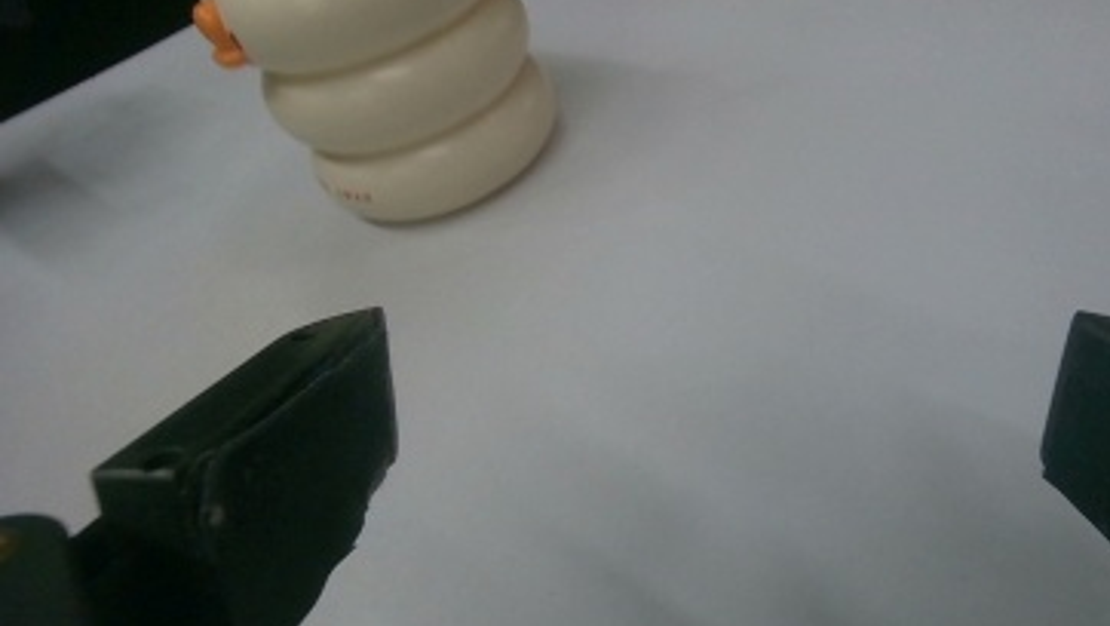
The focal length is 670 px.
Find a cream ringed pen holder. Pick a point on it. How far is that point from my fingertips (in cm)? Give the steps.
Where the fingertips would meet: pixel (701, 336), depth ≈ 11.2 cm
Cream ringed pen holder: pixel (375, 19), depth ≈ 20.3 cm
Forward = object depth − fingertip depth = 20.3 − 11.2 = 9.1 cm
Right of the fingertips ≈ -9.3 cm
Down from the fingertips ≈ -9.1 cm
Total distance = √(forward² + right² + down²) = √(9.1² + (-9.3)² + (-9.1)²) = 15.9 cm
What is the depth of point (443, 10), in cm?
21.3
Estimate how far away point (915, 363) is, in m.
0.168
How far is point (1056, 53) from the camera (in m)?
0.243
